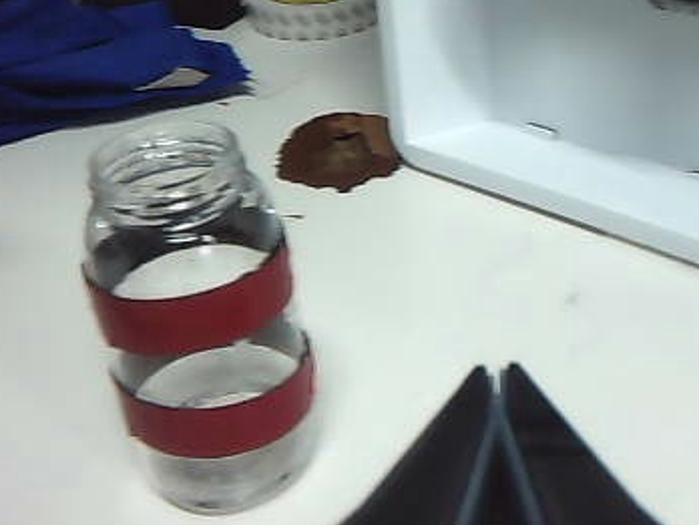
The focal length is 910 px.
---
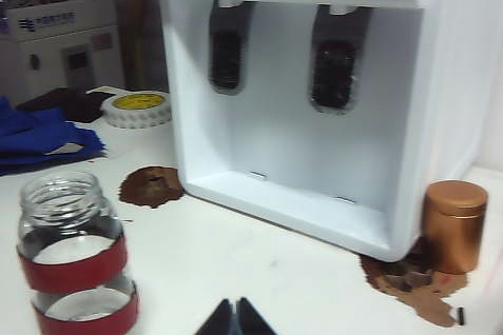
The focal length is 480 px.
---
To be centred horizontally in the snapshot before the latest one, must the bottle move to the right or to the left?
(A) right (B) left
A
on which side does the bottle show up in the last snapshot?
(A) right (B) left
B
